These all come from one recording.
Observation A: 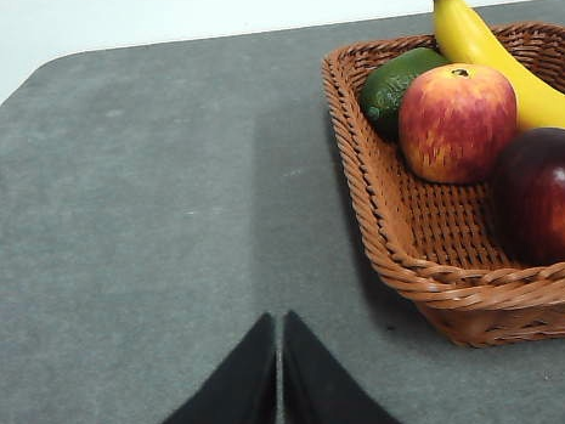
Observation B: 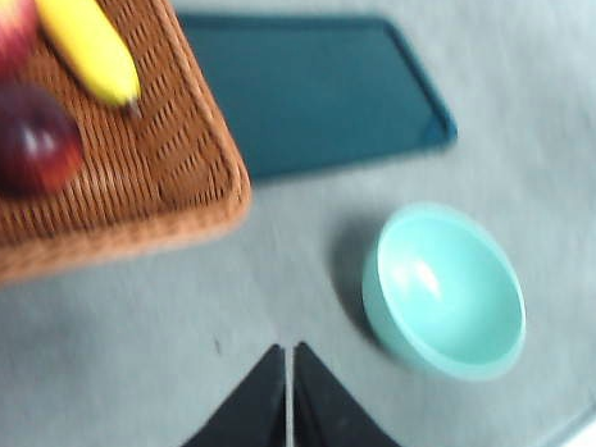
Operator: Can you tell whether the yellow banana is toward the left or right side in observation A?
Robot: Right.
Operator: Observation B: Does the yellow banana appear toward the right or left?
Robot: Left.
